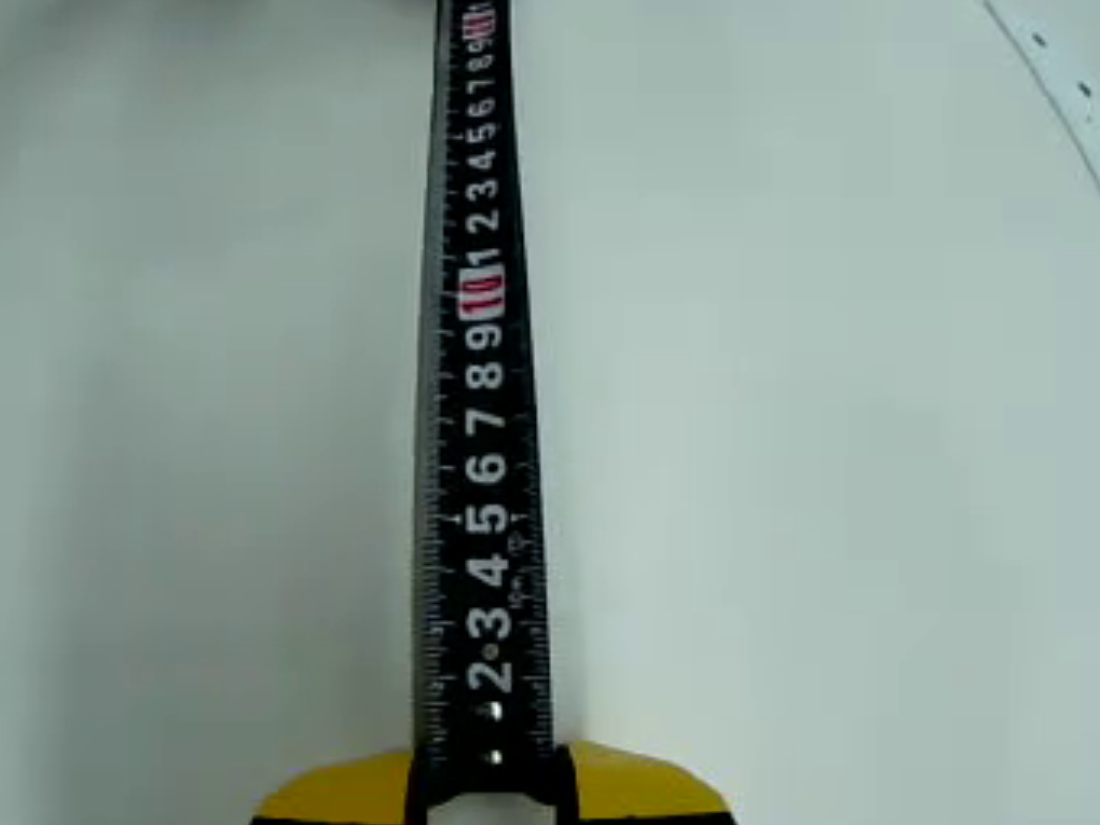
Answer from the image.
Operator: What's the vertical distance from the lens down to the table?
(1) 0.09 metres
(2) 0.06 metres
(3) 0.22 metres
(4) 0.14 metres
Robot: 4
